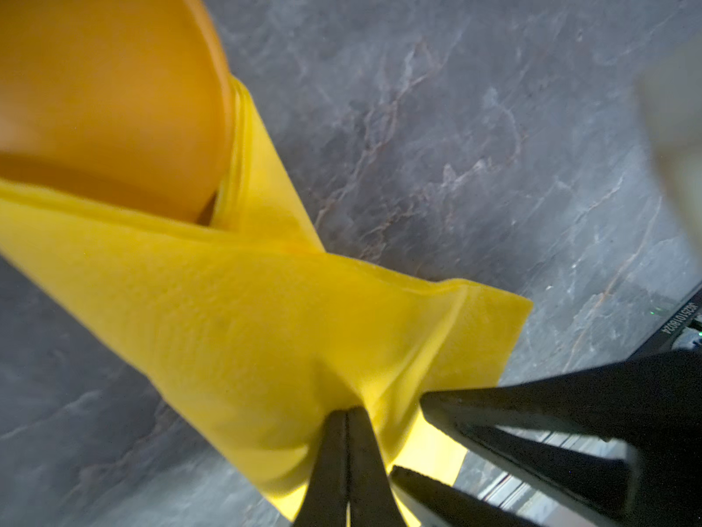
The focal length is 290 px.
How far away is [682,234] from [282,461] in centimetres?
28.0

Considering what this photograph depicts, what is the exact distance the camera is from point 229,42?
59mm

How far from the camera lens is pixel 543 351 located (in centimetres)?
16.7

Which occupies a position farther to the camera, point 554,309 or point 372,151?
point 554,309

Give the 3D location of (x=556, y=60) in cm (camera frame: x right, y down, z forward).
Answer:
(7.0, -6.5, 10.2)

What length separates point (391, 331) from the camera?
0.095m

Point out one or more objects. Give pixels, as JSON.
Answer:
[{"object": "napkin", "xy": [262, 328]}]

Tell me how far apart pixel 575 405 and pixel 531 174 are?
0.250 feet

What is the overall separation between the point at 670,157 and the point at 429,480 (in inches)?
7.84

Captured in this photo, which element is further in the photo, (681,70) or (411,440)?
(681,70)

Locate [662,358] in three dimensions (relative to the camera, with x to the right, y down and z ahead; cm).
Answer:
(7.6, 2.2, 7.5)

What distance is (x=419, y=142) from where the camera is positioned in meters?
0.088

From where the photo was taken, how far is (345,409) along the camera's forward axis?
91 mm

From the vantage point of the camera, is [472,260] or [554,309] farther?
[554,309]

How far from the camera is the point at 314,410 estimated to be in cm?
8.7

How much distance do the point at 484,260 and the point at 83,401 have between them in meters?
0.130

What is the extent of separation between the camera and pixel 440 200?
0.099 metres

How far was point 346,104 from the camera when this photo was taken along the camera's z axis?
0.074m
